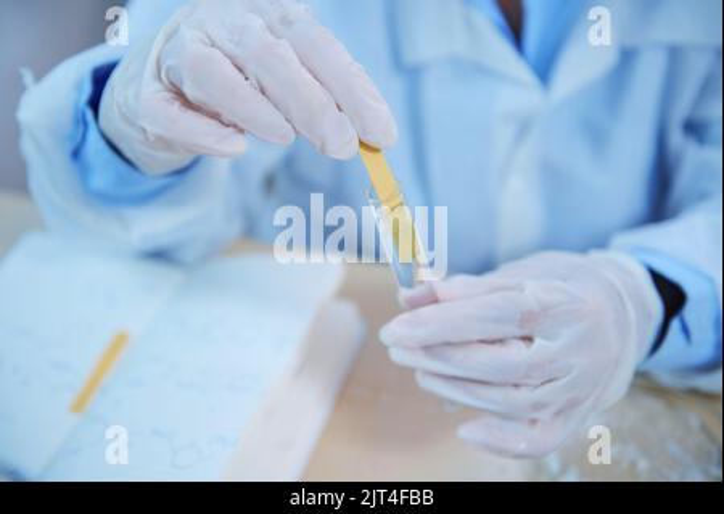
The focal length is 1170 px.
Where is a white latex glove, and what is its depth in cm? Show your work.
Pixel: (531, 344)
Opposite edges: (393, 360), (660, 318)
Apparent size = √((660 - 393)² + (360 - 318)²) = 270 px
Physical size ≈ 15.0 cm
Distance = focal length · physical size / apparent size = 1170 · 15.0 / 270 = 65.0 cm
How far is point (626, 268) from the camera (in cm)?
71.2
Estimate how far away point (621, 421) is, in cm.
73.3
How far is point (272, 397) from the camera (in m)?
0.70
